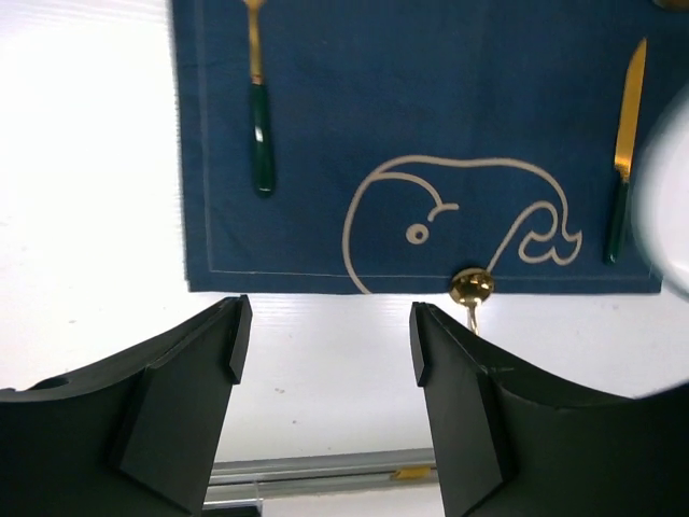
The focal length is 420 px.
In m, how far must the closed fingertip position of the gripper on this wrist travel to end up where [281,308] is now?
0.234

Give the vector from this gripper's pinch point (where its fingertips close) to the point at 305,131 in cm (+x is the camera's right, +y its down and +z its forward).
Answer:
(-2.5, -11.8, 18.0)

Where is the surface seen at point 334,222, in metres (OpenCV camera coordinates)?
(-0.009, -0.034, 0.357)

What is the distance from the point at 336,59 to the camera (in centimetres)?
31.6

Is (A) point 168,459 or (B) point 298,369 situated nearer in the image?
(A) point 168,459

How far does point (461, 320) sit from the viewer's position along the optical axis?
410mm

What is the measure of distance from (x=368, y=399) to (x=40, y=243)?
1.045 ft

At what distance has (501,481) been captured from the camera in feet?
0.236

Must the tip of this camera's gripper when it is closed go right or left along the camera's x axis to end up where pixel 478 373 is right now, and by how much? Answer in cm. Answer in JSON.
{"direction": "right", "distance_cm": 3.3}

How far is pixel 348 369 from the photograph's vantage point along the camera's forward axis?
1.344 feet

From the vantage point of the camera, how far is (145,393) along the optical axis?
0.261 ft

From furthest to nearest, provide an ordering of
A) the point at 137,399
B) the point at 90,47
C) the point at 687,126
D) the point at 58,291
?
the point at 687,126, the point at 58,291, the point at 90,47, the point at 137,399

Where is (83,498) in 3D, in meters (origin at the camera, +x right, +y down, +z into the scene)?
(-0.041, 0.037, 0.066)

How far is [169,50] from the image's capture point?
0.977ft

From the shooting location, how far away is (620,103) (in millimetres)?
360

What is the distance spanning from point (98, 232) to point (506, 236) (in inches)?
13.65

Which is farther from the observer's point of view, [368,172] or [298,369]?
[298,369]

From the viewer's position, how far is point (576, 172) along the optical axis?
1.233ft

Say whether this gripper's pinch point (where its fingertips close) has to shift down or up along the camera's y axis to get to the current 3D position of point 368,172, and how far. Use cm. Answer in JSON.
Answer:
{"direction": "up", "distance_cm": 9.0}

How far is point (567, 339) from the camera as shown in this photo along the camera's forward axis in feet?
1.438

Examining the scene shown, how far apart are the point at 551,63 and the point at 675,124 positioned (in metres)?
0.138

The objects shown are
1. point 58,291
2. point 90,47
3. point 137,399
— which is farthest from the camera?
point 58,291

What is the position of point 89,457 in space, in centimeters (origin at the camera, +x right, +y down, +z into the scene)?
(-3.8, 2.9, 6.3)

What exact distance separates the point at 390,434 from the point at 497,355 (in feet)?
1.267

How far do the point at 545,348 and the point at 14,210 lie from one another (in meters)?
0.492

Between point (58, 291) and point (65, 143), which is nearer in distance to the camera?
point (65, 143)

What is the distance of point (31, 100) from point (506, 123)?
1.183 ft
